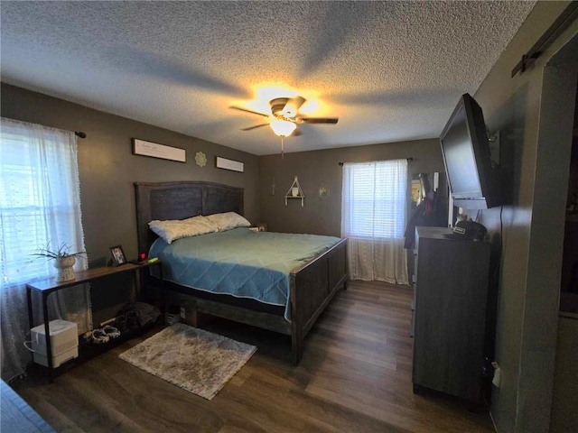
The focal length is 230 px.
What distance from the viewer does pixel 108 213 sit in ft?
8.63

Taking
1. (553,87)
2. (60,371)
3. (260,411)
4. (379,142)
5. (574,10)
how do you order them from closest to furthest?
(574,10) → (553,87) → (260,411) → (60,371) → (379,142)

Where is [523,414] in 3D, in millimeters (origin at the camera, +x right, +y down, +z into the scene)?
(1183, 1000, 1173)

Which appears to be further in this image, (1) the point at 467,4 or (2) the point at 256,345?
(2) the point at 256,345

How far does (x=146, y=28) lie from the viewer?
4.27 feet

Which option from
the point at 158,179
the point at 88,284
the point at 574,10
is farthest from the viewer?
the point at 158,179

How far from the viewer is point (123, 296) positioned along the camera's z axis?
8.96 feet

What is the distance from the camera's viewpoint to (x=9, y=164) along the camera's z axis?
75.7 inches

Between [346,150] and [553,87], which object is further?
[346,150]

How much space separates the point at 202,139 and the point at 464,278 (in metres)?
3.78

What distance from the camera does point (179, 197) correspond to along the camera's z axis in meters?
3.38

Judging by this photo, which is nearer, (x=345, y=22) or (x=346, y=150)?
(x=345, y=22)

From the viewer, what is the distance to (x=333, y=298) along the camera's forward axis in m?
3.39

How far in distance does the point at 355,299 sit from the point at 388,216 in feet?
5.06

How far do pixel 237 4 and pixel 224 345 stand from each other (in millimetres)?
2623

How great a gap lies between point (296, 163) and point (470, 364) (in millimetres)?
3912

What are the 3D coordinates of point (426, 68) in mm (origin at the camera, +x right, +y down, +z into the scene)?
(1010, -1089, 1704)

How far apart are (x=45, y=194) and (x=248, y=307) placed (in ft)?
6.99

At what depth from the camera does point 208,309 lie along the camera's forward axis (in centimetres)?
247

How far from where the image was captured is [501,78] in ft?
5.09

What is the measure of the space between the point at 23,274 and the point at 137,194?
1237 mm

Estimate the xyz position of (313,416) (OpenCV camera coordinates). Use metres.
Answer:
(0.17, 1.34, 1.55)

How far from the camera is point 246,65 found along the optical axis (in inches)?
64.8
